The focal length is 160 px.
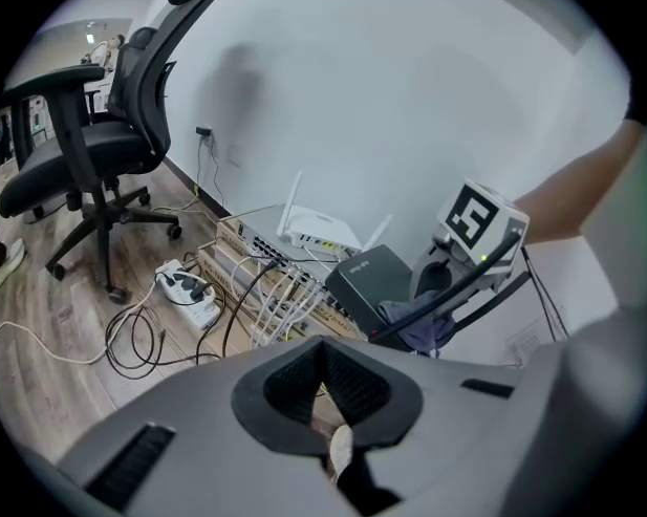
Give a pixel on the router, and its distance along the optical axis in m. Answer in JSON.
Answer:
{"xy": [374, 283], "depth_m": 0.253}

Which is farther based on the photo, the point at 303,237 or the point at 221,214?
the point at 221,214

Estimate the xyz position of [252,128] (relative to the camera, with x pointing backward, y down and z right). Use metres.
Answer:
(-0.457, -0.483, -0.263)

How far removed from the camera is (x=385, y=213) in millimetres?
425

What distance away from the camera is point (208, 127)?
1.731 ft

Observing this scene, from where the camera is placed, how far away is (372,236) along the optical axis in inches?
14.21

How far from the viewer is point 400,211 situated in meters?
0.405

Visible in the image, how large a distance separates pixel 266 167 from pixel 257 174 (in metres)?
0.057

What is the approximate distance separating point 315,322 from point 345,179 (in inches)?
15.38

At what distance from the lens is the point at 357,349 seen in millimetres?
86

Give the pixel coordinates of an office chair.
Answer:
(92, 147)

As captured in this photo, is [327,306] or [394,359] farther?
[327,306]

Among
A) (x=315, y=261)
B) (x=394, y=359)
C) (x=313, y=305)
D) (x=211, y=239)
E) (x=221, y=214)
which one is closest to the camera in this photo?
(x=394, y=359)

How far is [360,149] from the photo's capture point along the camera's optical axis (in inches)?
14.69

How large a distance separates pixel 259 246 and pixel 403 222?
0.378 meters

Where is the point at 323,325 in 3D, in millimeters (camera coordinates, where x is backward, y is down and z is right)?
(-332, 148, 0)

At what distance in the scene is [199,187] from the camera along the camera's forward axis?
2.397ft

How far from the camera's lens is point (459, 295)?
0.156 metres

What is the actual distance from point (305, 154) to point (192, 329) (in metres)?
0.651
